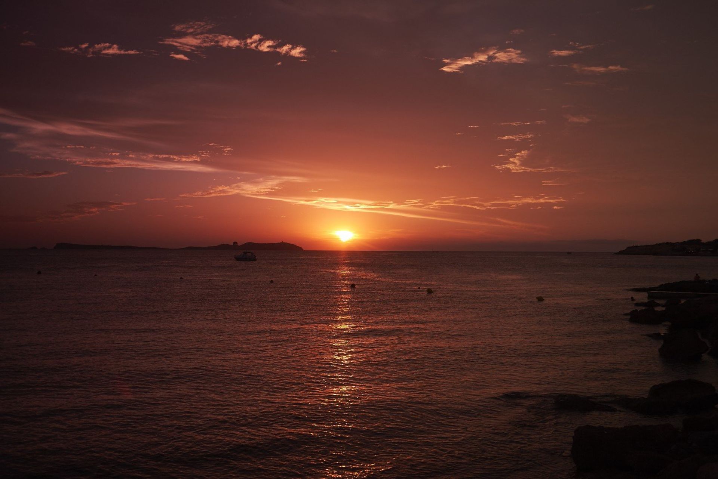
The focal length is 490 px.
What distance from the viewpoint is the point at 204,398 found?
19562 millimetres

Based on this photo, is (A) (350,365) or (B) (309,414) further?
(A) (350,365)

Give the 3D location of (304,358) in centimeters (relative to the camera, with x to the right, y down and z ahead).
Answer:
(-302, 664, 2727)

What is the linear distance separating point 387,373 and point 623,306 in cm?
4213

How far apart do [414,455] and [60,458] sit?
33.7ft

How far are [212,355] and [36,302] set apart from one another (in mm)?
37302

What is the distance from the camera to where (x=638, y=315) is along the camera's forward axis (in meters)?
43.2

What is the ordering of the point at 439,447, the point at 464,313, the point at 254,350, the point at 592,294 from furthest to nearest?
the point at 592,294
the point at 464,313
the point at 254,350
the point at 439,447

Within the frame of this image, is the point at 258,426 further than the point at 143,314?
No

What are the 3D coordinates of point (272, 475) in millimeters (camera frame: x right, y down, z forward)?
(-2358, 6422, 13359)

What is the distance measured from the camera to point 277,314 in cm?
4734

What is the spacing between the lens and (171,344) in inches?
1209

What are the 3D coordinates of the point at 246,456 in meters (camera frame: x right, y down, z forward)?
(-3.30, 6.38, 14.42)

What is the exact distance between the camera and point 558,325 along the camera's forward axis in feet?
135

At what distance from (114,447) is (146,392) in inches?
224

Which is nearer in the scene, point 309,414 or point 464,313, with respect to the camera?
point 309,414

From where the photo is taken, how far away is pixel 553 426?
16891mm

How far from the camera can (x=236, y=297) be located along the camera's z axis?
63188mm

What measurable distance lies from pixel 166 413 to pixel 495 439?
11.6 m

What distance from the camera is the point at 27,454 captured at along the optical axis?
1431 centimetres

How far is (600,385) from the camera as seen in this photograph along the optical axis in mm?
22047

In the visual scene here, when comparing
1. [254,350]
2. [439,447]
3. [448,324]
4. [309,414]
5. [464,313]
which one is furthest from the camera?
[464,313]

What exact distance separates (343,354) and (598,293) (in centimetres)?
5763
